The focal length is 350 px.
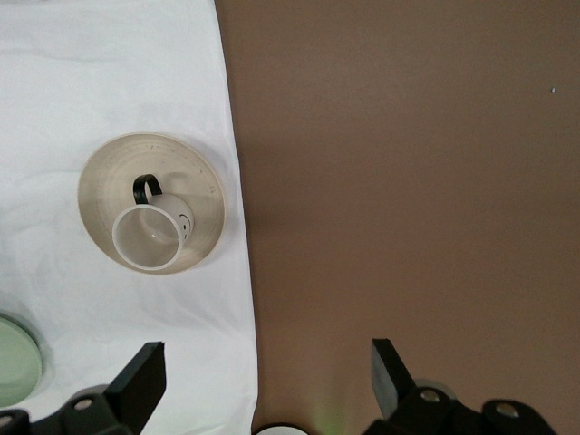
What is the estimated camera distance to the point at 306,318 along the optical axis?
626mm

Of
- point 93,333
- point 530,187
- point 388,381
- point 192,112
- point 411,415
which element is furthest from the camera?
point 93,333

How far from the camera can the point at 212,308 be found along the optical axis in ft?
2.00

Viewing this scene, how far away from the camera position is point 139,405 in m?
0.12

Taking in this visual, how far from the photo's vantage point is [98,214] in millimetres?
549

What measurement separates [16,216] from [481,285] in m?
0.79

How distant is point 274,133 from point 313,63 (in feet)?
0.37

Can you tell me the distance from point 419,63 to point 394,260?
1.011 ft

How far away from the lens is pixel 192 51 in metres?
0.49

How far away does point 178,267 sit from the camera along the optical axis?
0.57 meters

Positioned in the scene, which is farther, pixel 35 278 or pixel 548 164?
pixel 35 278

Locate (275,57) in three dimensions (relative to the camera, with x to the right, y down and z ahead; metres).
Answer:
(-0.023, -0.231, 0.499)

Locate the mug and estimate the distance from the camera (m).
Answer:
(145, 240), 0.558 m

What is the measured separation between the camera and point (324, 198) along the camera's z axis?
22.08 inches

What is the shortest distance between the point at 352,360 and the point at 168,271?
37.1 cm

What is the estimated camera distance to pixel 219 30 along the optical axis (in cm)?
48.4

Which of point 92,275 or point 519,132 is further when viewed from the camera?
point 92,275

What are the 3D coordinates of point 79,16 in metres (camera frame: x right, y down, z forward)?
(-0.292, -0.277, 0.476)
